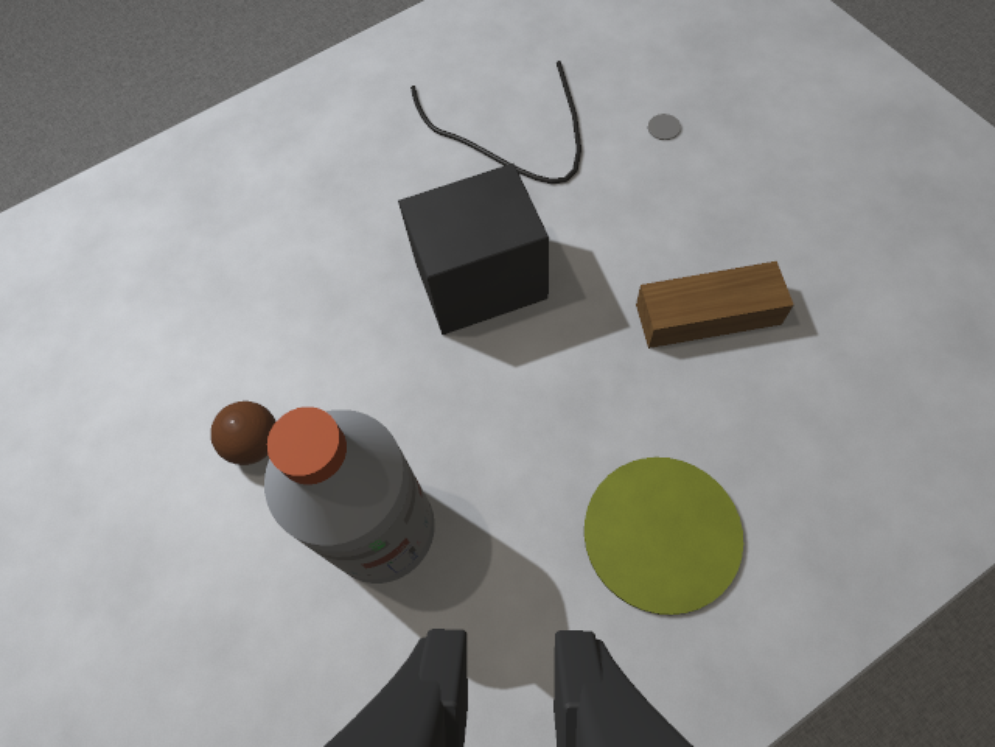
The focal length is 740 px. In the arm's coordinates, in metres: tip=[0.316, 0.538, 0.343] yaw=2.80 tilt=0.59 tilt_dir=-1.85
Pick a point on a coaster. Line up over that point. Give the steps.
Coaster: at (663, 536)
Where the gripper would land: (531, 696)
Error right in the picture ≈ 0.077 m
Error up in the picture ≈ 0.087 m
Picture right, in the arm's axes = (cos(yaw), sin(yaw)) = (cos(2.80), sin(2.80)) = (-0.942, 0.335)
Picture up, in the arm's axes = (-sin(yaw), cos(yaw)) = (-0.335, -0.942)
Move = error right × picture right + error up × picture up = 0.077 × (-0.942, 0.335) + 0.087 × (-0.335, -0.942) = (-0.102, -0.056) m
Goal = tip + move = (0.316, 0.538) + (-0.102, -0.056) = (0.214, 0.482) m
Length of the move = √((-0.102)² + (-0.056)²) = 0.116 m
Lined up to begin with (within 0.02 m)? 0.116 ≥ 0.02, so no
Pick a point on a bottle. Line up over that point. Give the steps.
Bottle: at (347, 492)
Where the gripper would land: (531, 696)
Error right in the picture ≈ -0.078 m
Error up in the picture ≈ 0.078 m
Picture right, in the arm's axes = (cos(yaw), sin(yaw)) = (cos(2.80), sin(2.80)) = (-0.942, 0.335)
Picture up, in the arm's axes = (-sin(yaw), cos(yaw)) = (-0.335, -0.942)
Move = error right × picture right + error up × picture up = -0.078 × (-0.942, 0.335) + 0.078 × (-0.335, -0.942) = (0.047, -0.100) m
Goal = tip + move = (0.316, 0.538) + (0.047, -0.100) = (0.363, 0.438) m
Length of the move = √(0.047² + (-0.100)²) = 0.110 m
Lined up to begin with (within 0.02 m)? 0.110 ≥ 0.02, so no
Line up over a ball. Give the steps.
Ball: at (241, 433)
Where the gripper would land: (531, 696)
Error right in the picture ≈ -0.171 m
Error up in the picture ≈ 0.141 m
Picture right, in the arm's axes = (cos(yaw), sin(yaw)) = (cos(2.80), sin(2.80)) = (-0.942, 0.335)
Picture up, in the arm's axes = (-sin(yaw), cos(yaw)) = (-0.335, -0.942)
Move = error right × picture right + error up × picture up = -0.171 × (-0.942, 0.335) + 0.141 × (-0.335, -0.942) = (0.114, -0.190) m
Goal = tip + move = (0.316, 0.538) + (0.114, -0.190) = (0.430, 0.348) m
Length of the move = √(0.114² + (-0.190)²) = 0.222 m
Lined up to begin with (within 0.02 m)? 0.222 ≥ 0.02, so no
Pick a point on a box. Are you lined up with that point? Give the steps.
Box: at (478, 248)
Where the gripper would land: (531, 696)
Error right in the picture ≈ -0.030 m
Error up in the picture ≈ 0.244 m
Picture right, in the arm's axes = (cos(yaw), sin(yaw)) = (cos(2.80), sin(2.80)) = (-0.942, 0.335)
Picture up, in the arm's axes = (-sin(yaw), cos(yaw)) = (-0.335, -0.942)
Move = error right × picture right + error up × picture up = -0.030 × (-0.942, 0.335) + 0.244 × (-0.335, -0.942) = (-0.053, -0.240) m
Goal = tip + move = (0.316, 0.538) + (-0.053, -0.240) = (0.263, 0.298) m
Length of the move = √((-0.053)² + (-0.240)²) = 0.246 m
Lined up (within 0.02 m)? 0.246 ≥ 0.02, so no
